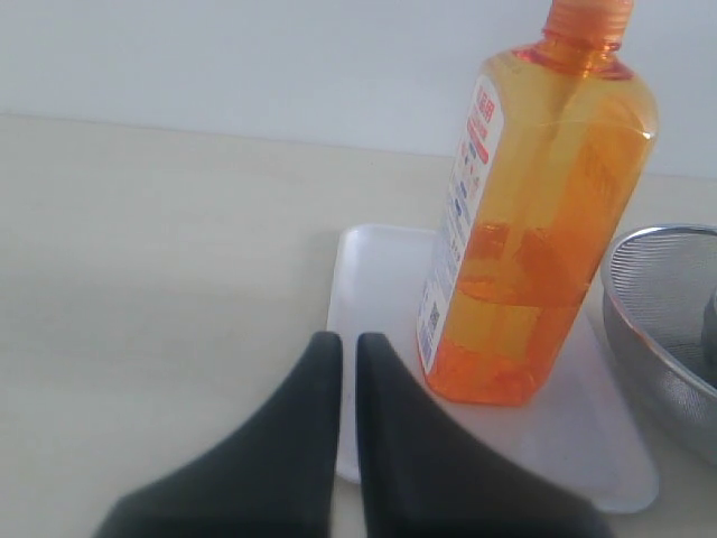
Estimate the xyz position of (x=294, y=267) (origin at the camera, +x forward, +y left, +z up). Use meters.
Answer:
(0.440, 0.049, -0.019)

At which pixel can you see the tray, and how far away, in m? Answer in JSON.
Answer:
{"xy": [381, 270], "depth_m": 0.448}

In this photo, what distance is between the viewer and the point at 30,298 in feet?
1.24

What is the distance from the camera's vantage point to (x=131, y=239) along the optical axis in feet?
1.47

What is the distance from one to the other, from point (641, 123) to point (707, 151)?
52.9 centimetres

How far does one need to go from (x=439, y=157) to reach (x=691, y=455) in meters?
0.41

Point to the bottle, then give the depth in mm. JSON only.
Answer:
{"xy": [537, 212], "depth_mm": 254}

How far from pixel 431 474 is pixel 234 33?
22.55 inches

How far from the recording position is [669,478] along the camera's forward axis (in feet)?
1.02

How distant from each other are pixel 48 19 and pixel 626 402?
611mm

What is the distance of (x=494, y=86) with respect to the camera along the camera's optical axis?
247 millimetres

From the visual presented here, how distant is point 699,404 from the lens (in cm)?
26.9

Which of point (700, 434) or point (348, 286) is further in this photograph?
point (348, 286)

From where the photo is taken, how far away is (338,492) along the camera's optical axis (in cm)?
28.8

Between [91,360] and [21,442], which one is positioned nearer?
[21,442]

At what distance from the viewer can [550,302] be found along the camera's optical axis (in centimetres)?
28.4

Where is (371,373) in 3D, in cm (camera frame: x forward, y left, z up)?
(9.6, -0.3, -2.2)

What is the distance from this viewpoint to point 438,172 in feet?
2.02

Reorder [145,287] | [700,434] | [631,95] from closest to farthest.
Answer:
[631,95] → [700,434] → [145,287]
